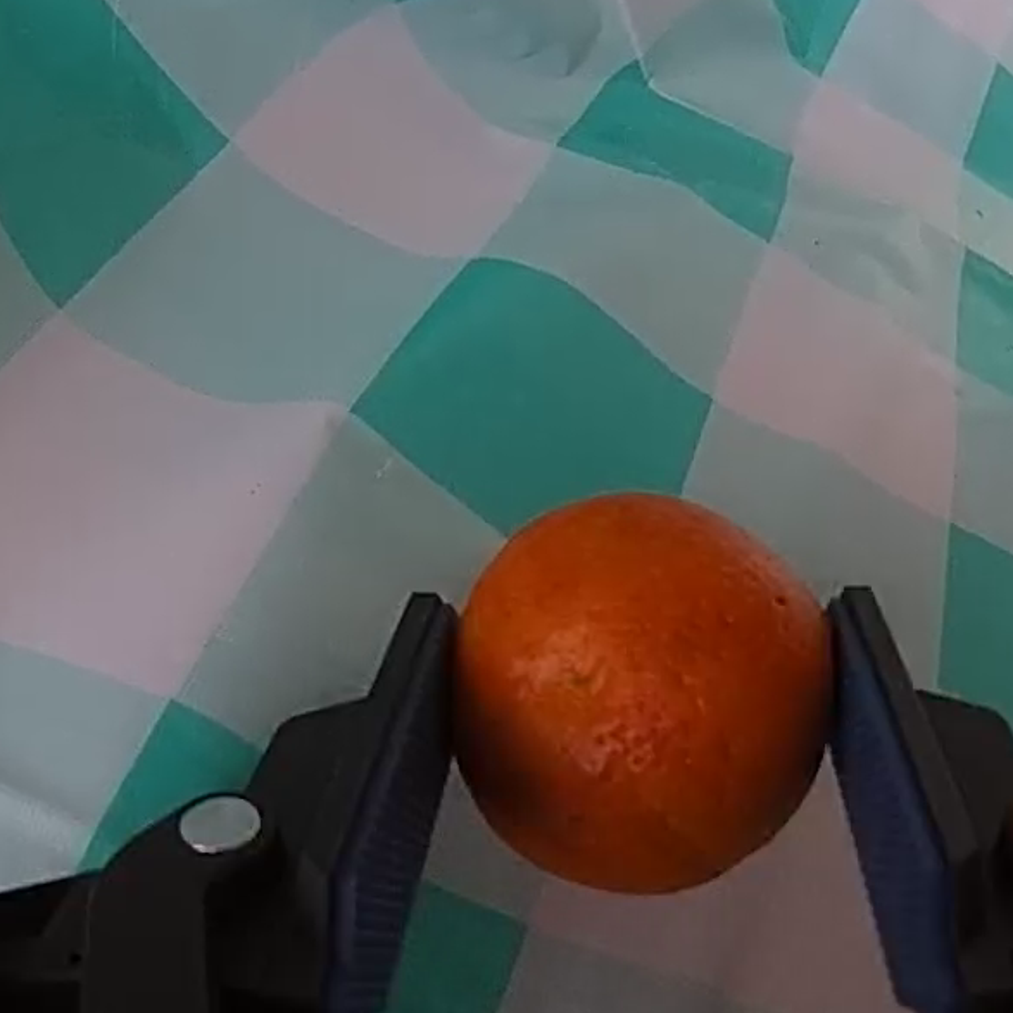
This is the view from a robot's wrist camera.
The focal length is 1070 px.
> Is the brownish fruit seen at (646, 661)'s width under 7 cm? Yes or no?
yes
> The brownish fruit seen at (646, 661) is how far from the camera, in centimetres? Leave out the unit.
10.0
